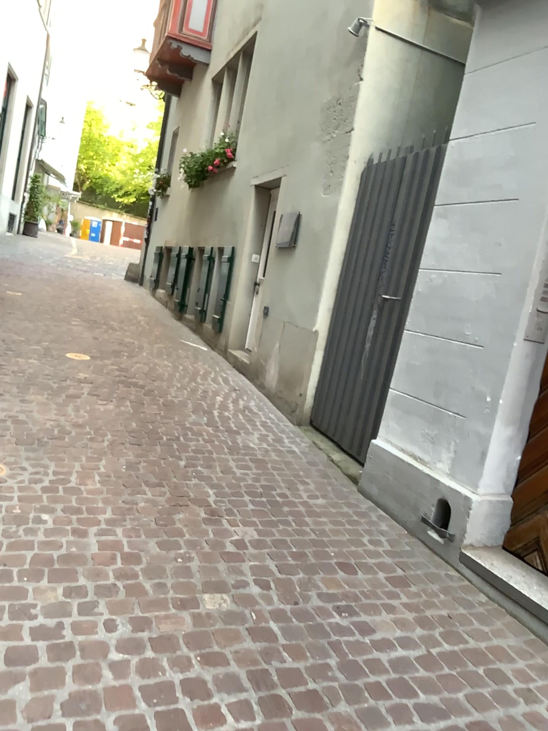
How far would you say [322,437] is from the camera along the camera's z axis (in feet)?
15.0

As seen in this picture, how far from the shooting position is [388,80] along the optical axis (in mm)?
4559

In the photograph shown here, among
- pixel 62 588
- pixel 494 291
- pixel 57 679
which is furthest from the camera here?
pixel 494 291

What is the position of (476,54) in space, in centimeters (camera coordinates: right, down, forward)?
(108, -161, 325)

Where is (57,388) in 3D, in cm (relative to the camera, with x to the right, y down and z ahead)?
(-158, 23, 446)

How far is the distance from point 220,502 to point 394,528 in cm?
91

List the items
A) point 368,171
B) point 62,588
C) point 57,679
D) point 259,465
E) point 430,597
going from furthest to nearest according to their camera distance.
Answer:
1. point 368,171
2. point 259,465
3. point 430,597
4. point 62,588
5. point 57,679

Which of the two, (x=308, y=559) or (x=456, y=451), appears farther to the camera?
(x=456, y=451)

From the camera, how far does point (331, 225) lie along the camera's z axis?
4652 millimetres

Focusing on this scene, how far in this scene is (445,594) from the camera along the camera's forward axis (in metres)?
2.59

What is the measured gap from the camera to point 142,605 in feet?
6.98

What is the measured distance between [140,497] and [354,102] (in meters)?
3.33

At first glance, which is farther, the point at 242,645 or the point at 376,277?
the point at 376,277

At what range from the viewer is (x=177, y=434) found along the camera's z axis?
4020 mm

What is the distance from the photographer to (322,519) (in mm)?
3135

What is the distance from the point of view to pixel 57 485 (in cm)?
293

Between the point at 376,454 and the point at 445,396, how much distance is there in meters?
0.62

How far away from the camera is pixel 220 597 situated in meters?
2.26

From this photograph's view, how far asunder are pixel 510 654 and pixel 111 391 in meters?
3.29

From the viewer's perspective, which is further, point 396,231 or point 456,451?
point 396,231

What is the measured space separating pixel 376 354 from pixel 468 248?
3.50 ft

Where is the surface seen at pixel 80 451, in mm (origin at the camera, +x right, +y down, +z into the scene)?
(-1077, 522, 3402)

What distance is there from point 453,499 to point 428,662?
934 millimetres
